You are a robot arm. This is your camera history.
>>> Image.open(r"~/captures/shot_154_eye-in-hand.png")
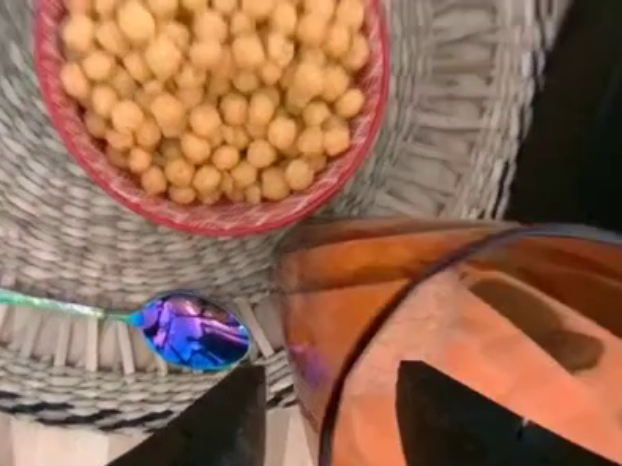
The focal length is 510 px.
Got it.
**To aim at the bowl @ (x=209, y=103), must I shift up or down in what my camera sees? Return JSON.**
{"value": "up"}

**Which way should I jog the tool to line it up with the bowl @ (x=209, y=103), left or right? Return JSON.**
{"value": "left"}

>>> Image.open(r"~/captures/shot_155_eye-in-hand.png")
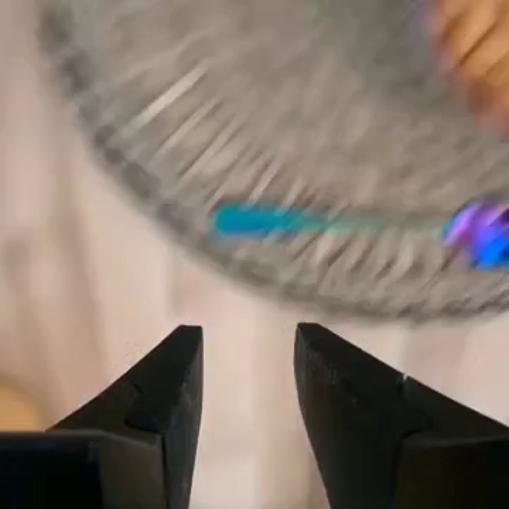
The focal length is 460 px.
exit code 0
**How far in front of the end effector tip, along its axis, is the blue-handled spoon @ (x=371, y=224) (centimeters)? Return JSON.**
{"value_cm": 12.2}

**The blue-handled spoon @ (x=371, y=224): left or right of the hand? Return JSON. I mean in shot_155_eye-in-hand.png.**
{"value": "right"}

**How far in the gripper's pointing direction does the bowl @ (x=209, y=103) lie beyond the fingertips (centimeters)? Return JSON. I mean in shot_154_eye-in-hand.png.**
{"value_cm": 10.2}

